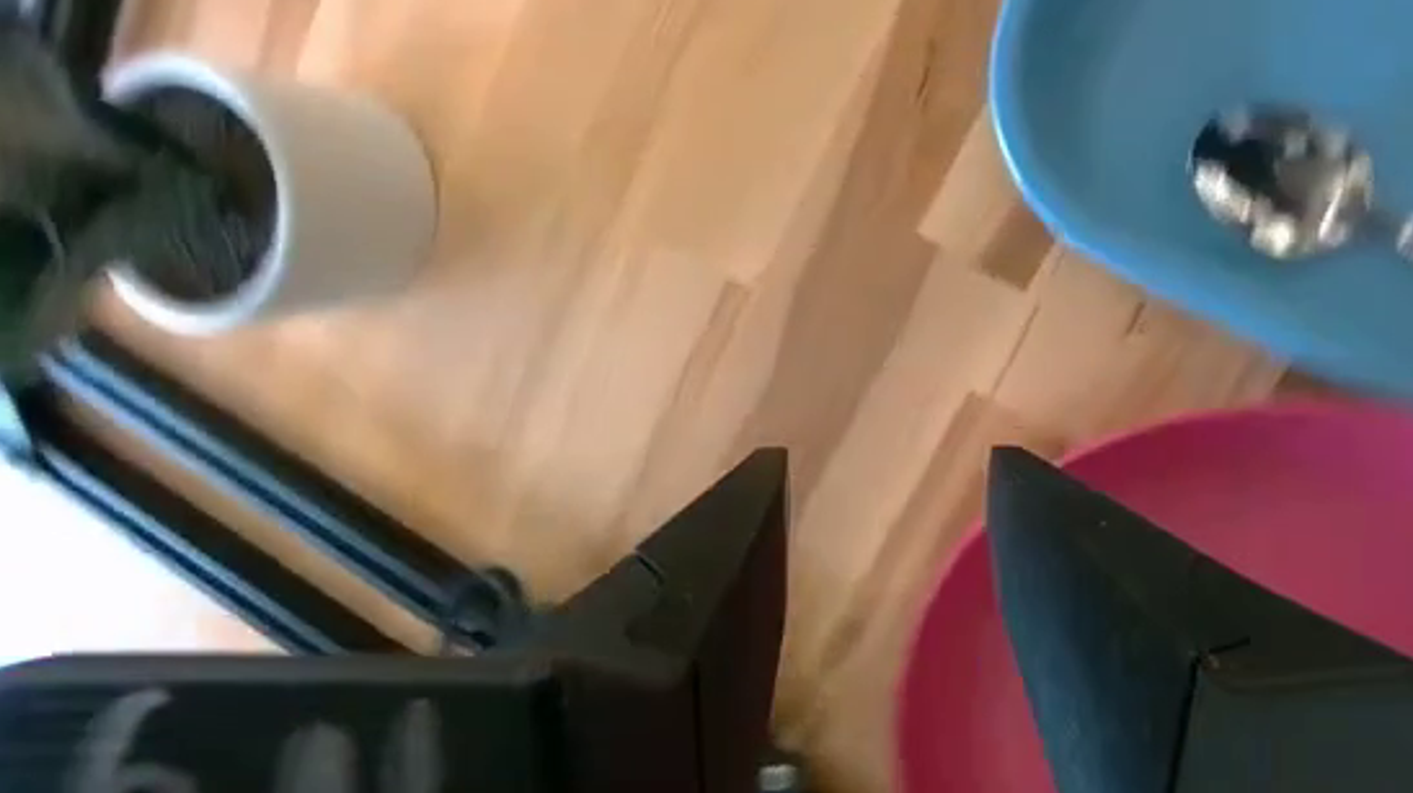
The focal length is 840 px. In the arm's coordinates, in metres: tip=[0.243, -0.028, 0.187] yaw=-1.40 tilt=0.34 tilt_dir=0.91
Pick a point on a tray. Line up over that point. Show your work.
Tray: at (1411, 1)
Going straight down, the gripper lands at: (981, 342)
Gap right in the picture ≈ 0.131 m
Gap up in the picture ≈ 0.109 m
Picture right, in the arm's axes = (cos(yaw), sin(yaw)) = (cos(-1.40), sin(-1.40)) = (0.170, -0.985)
Picture up, in the arm's axes = (-sin(yaw), cos(yaw)) = (0.985, 0.170)
Move = gap right · picture right + gap up · picture up = 0.131 · (0.170, -0.985) + 0.109 · (0.985, 0.170) = (0.130, -0.111) m
Goal = tip + move = (0.243, -0.028) + (0.130, -0.111) = (0.373, -0.139) m
Length of the move = √(0.130² + (-0.111)²) = 0.171 m
Lined up before moving (within 0.02 m)? 0.171 ≥ 0.02, so no
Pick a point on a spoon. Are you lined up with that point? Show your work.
Spoon: at (1277, 166)
Going straight down, the gripper lands at: (981, 342)
Gap right in the picture ≈ 0.090 m
Gap up in the picture ≈ 0.058 m
Picture right, in the arm's axes = (cos(yaw), sin(yaw)) = (cos(-1.40), sin(-1.40)) = (0.170, -0.985)
Picture up, in the arm's axes = (-sin(yaw), cos(yaw)) = (0.985, 0.170)
Move = gap right · picture right + gap up · picture up = 0.090 · (0.170, -0.985) + 0.058 · (0.985, 0.170) = (0.072, -0.079) m
Goal = tip + move = (0.243, -0.028) + (0.072, -0.079) = (0.315, -0.107) m
Length of the move = √(0.072² + (-0.079)²) = 0.107 m
Lined up (within 0.02 m)? 0.107 ≥ 0.02, so no
